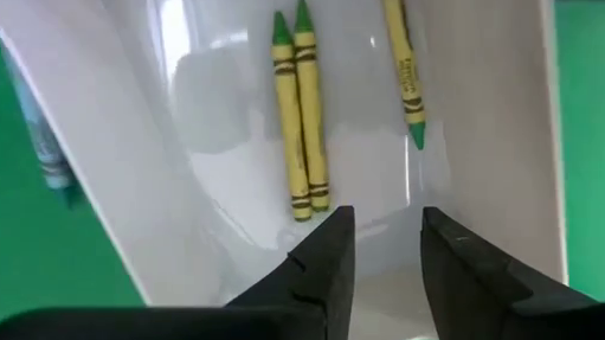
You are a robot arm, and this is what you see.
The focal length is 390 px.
Input: If the gripper slid straight sideways into the blue crayon near <55, 166>, which side of the blue crayon near <55, 166>, as the camera sees it, would take the hit, right or left?
Output: right
Input: Turn this picture through a full turn: is the blue crayon near <55, 166> then on the left or right of it?
Output: left
